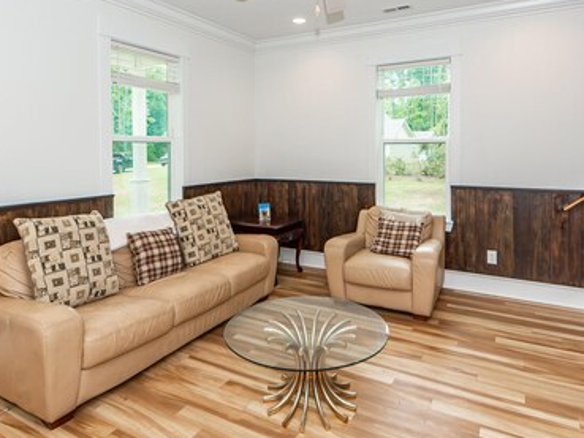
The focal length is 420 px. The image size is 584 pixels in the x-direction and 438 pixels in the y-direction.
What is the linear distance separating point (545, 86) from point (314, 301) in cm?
293

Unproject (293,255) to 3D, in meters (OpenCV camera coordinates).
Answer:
(0.03, 0.42, 5.14)

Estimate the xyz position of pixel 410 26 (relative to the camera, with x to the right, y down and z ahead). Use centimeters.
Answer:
(123, -200, 411)

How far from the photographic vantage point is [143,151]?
3937mm

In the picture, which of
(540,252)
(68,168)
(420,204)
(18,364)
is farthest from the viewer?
(420,204)

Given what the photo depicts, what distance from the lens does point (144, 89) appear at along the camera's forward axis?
151 inches

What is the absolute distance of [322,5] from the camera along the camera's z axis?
3.76m

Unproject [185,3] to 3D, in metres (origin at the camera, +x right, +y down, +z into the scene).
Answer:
(-0.98, -2.01, 3.75)

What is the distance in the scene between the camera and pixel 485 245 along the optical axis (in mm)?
4023

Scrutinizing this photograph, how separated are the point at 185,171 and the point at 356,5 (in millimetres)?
2330

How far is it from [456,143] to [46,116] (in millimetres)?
3616

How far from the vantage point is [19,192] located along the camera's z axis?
294cm

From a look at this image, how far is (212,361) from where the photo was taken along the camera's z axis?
2.90 m

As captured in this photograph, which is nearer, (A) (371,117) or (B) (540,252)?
(B) (540,252)

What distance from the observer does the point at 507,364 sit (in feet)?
9.10

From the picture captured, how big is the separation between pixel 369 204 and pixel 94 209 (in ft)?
8.99

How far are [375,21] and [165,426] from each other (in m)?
4.01

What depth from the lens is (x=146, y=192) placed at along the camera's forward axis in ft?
13.1

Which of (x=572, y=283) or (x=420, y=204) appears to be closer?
(x=572, y=283)

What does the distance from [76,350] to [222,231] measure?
68.8 inches

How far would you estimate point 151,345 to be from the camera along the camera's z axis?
2680mm

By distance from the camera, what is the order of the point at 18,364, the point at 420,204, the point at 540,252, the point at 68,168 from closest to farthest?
the point at 18,364 < the point at 68,168 < the point at 540,252 < the point at 420,204
